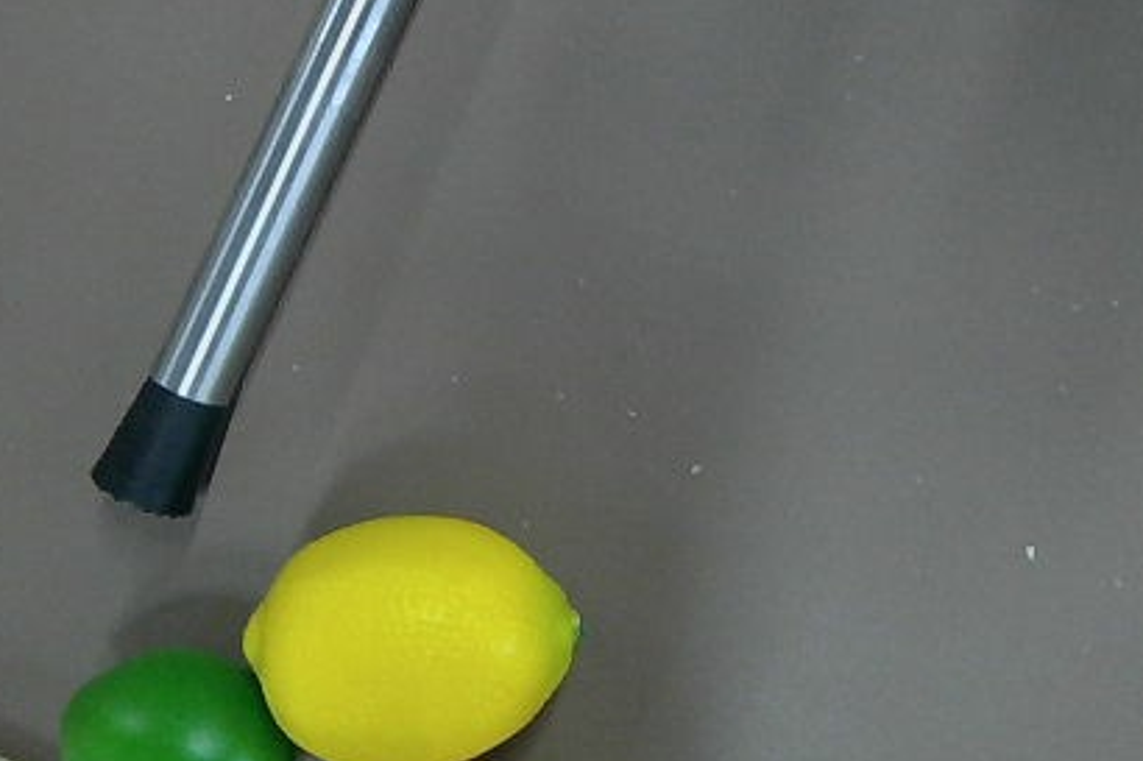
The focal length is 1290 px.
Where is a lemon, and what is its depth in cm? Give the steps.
Location: (408, 636)
Edges: (272, 709), (546, 572)
Apparent size = √((546 − 272)² + (709 − 572)²) = 306 px
Real size ≈ 8.0 cm
Depth = focal length × real size ÷ apparent size = 1290 × 8.0 ÷ 306 = 33.7 cm
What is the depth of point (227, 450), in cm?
40.1
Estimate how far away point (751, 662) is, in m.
0.376
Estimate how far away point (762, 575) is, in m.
0.377
